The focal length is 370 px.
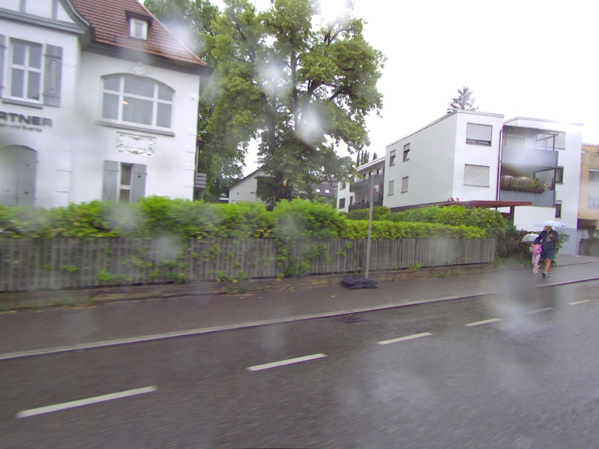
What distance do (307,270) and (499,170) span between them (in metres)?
25.7

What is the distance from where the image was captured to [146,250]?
660cm

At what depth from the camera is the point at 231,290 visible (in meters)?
7.47

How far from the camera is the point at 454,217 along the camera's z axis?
1469 cm

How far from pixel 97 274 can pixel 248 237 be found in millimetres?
2957

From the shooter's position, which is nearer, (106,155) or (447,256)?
(447,256)

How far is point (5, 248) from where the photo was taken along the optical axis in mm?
5403

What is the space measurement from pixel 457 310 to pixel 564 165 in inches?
1087

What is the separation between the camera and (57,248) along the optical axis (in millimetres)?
5799

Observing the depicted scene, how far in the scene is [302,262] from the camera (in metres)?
8.55

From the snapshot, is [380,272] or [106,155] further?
[106,155]

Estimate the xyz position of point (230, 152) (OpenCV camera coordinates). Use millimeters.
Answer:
(-7829, -7796, 40909)

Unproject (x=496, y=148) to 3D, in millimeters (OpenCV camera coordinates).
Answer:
(13820, -5163, 26885)

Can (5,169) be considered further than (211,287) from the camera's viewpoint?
Yes

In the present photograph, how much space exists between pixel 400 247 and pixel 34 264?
8.63 metres

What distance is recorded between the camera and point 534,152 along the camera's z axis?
27.5m

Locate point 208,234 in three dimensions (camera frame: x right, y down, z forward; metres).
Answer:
(-1.84, 0.20, 7.32)

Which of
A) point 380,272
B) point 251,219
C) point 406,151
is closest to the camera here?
point 251,219

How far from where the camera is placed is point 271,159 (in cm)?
2385

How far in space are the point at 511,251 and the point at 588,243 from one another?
2714 cm

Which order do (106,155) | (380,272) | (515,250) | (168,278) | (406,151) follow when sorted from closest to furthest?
(168,278) < (380,272) < (106,155) < (515,250) < (406,151)

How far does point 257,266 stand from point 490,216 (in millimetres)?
9406

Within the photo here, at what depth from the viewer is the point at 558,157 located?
32.3 metres
